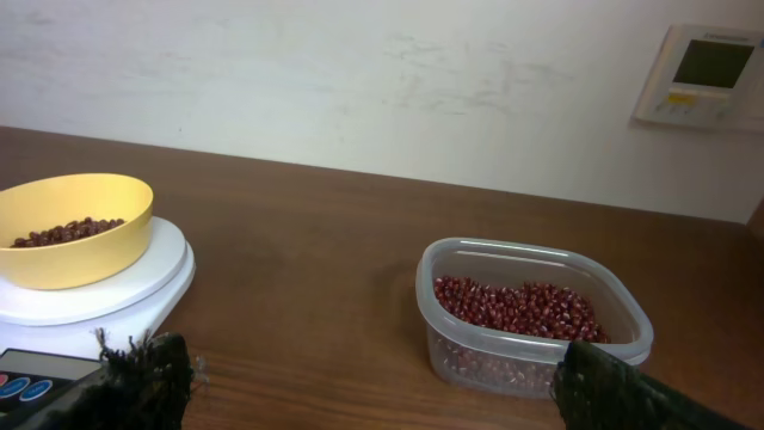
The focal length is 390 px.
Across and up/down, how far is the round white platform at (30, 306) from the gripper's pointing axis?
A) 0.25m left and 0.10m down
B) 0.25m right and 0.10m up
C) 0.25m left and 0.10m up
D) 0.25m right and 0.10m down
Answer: A)
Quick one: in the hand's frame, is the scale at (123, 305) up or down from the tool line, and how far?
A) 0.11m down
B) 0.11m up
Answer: A)
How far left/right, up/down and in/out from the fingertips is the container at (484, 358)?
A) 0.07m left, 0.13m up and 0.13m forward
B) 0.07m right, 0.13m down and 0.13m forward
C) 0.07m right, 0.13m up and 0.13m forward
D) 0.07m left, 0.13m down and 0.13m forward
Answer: B)
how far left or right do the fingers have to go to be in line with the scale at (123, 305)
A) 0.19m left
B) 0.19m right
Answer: A)
